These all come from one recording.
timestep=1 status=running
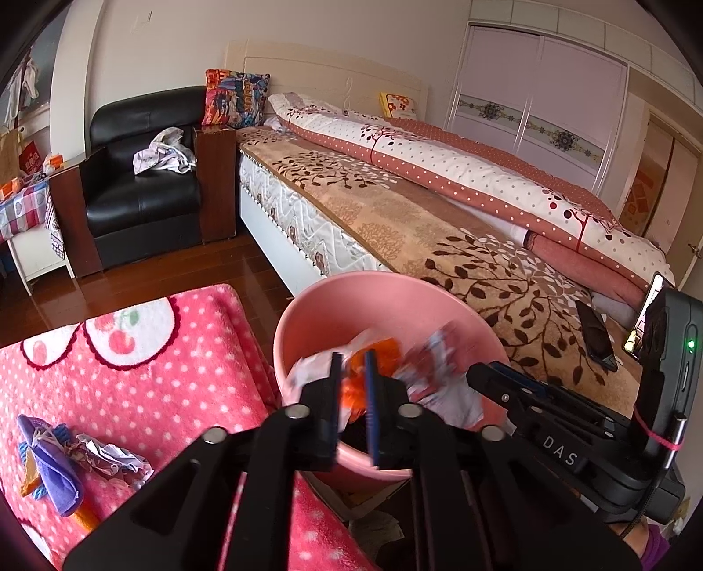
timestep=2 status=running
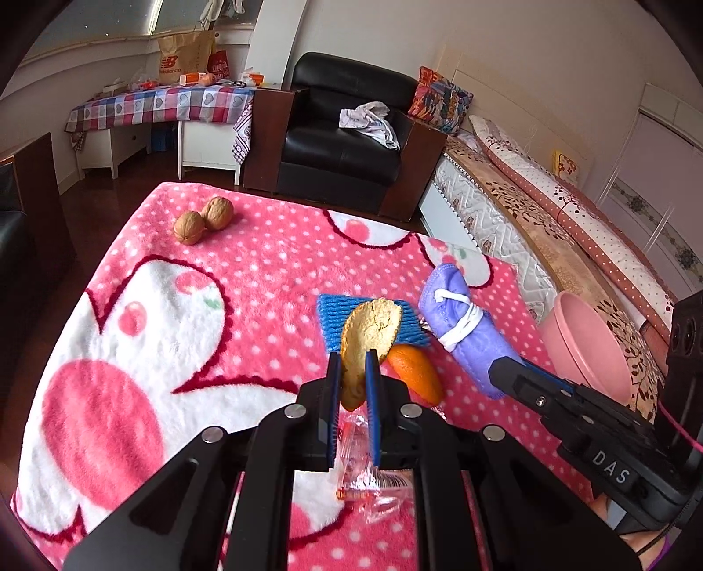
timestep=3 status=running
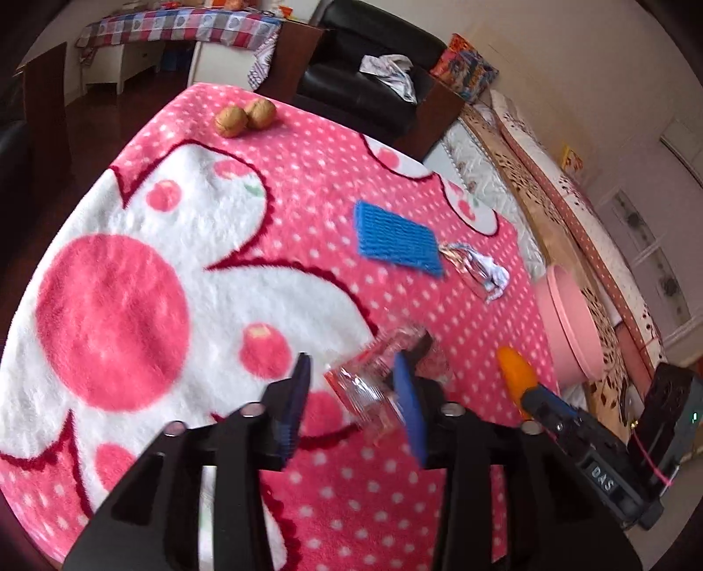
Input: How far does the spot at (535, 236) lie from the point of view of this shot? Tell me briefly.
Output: About 24.1 inches from the camera.
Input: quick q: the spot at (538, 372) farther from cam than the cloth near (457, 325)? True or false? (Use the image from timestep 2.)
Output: false
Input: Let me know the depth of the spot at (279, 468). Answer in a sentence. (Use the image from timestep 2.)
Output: I'd estimate 2.1 inches.
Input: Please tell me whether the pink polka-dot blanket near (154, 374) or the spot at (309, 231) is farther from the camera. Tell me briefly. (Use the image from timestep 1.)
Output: Farther: the spot at (309, 231)
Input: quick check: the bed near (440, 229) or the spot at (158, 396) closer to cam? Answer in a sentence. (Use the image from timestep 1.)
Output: The spot at (158, 396) is closest.
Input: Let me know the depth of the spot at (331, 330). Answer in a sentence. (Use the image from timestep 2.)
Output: The spot at (331, 330) sits about 7.9 inches away.
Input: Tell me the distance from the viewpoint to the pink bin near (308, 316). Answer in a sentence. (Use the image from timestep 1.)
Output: The pink bin near (308, 316) sits about 10.2 inches away.
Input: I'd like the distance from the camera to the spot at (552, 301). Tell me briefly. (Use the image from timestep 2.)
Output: Maybe 20.9 inches.
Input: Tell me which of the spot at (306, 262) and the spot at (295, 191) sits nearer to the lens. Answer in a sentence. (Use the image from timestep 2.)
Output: The spot at (306, 262) is closer.
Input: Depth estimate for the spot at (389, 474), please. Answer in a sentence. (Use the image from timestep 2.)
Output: The spot at (389, 474) sits about 5.0 inches away.
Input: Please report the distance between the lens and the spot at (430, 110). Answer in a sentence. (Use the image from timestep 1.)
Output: The depth is 83.8 inches.
